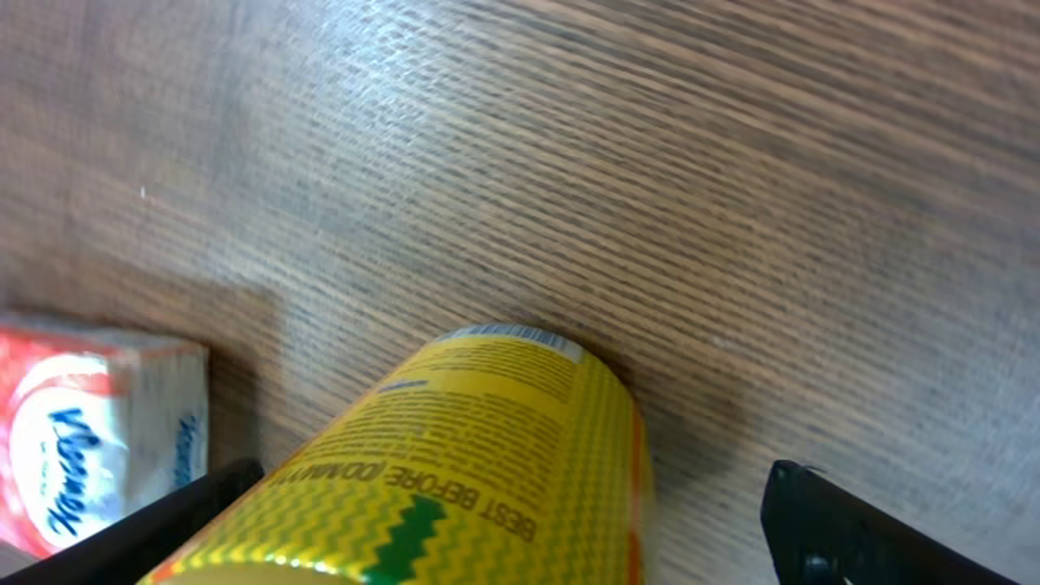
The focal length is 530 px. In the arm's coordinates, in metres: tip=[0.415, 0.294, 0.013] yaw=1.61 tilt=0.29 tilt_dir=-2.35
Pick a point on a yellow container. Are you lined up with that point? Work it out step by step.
Yellow container: at (475, 480)
Where the gripper would land: (534, 427)
Gap right in the picture ~ 0.002 m
Gap up in the picture ~ 0.021 m (as if seen from straight overhead; perspective puts the point's pixel below the landing spot)
Picture right, in the arm's axes = (cos(yaw), sin(yaw)) = (cos(1.61), sin(1.61)) = (-0.039, 0.999)
Picture up, in the arm's axes = (-sin(yaw), cos(yaw)) = (-0.999, -0.039)
Move = gap right * picture right + gap up * picture up = 0.002 * (-0.039, 0.999) + 0.021 * (-0.999, -0.039) = (-0.021, 0.001) m
Target = tip + move = (0.415, 0.294) + (-0.021, 0.001) = (0.394, 0.295) m
Distance to move = sqrt((-0.021)**2 + 0.001**2) = 0.021 m
Lined up (within 0.02 m)? 0.021 >= 0.02, so no
